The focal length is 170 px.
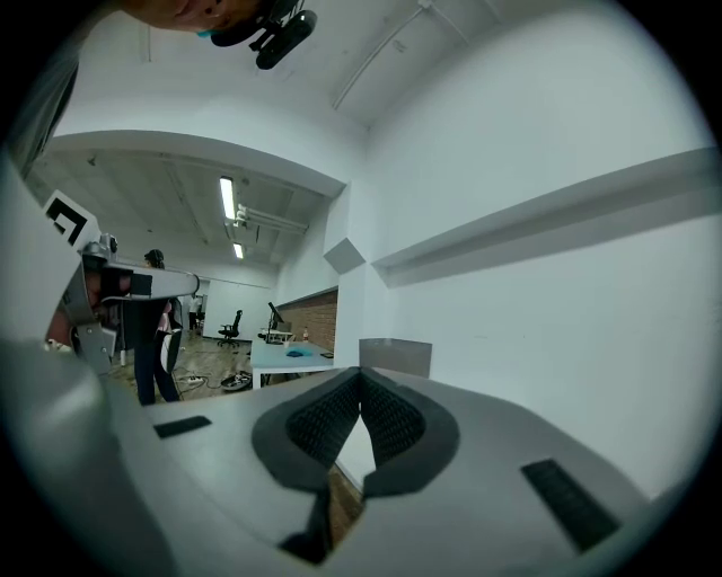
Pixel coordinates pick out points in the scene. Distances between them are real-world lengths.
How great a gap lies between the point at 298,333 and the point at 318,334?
3.376ft

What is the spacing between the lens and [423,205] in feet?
2.472

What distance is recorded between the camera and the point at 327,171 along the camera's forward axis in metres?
1.098

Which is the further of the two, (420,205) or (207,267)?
(207,267)

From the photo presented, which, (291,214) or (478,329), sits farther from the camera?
(291,214)

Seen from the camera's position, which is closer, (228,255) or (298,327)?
(298,327)

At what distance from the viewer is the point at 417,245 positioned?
2.551ft

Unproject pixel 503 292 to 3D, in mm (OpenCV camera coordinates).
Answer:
(558, 28, 537)

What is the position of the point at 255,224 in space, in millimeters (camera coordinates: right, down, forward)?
(-2006, -1179, 2912)

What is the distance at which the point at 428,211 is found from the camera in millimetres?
726

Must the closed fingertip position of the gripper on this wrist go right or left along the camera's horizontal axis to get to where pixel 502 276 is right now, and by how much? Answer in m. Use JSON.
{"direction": "right", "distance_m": 0.570}

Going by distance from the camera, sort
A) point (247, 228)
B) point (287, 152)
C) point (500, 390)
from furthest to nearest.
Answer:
1. point (247, 228)
2. point (287, 152)
3. point (500, 390)

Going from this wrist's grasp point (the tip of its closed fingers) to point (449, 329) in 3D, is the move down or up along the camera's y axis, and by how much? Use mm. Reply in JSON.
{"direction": "down", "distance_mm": 151}

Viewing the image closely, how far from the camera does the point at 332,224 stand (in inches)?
49.89

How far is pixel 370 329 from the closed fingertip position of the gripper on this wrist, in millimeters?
908

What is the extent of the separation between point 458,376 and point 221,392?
2641 millimetres

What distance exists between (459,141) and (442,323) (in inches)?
34.67

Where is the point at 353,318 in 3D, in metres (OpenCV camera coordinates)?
(-0.032, 0.214, 1.083)

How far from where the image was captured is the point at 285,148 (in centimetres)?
94.2

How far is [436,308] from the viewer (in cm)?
79.4

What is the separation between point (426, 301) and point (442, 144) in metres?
0.828

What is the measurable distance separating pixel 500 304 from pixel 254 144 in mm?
1618

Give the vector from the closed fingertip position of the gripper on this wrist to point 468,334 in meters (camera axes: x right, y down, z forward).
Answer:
(0.473, 0.155, 0.526)

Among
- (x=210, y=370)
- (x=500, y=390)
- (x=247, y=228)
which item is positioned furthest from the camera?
(x=247, y=228)

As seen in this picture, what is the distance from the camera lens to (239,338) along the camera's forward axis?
183.65 inches

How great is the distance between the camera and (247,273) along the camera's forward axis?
5.033m

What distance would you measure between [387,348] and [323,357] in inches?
35.75
